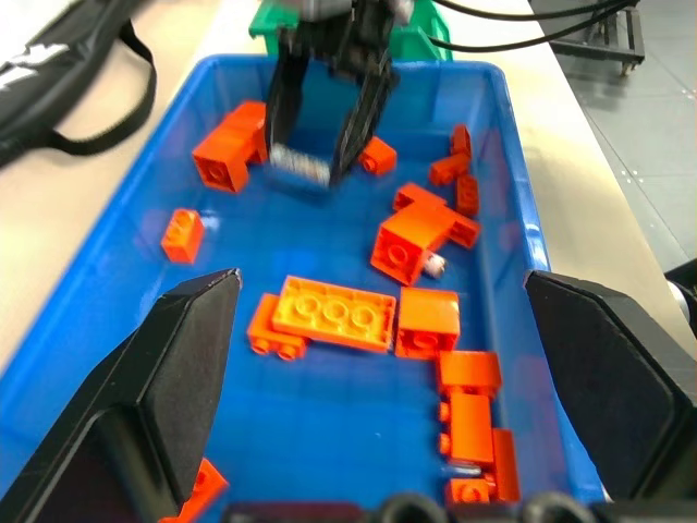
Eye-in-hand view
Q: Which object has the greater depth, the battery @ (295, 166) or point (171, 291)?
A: the battery @ (295, 166)
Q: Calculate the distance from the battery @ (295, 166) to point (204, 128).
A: 8.8 cm
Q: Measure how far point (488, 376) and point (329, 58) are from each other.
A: 19.7 cm
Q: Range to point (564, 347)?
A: 8.4 cm
